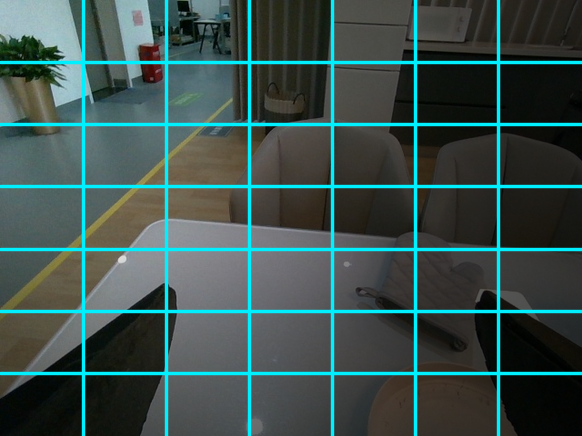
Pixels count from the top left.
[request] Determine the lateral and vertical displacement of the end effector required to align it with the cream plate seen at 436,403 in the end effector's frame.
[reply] Approximately 6.6in right and 13.1in down.
